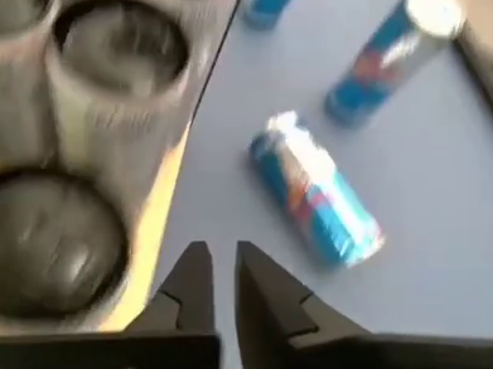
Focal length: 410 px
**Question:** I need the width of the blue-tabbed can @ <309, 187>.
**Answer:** 2.1 inches

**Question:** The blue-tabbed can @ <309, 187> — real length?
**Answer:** 5.4 inches

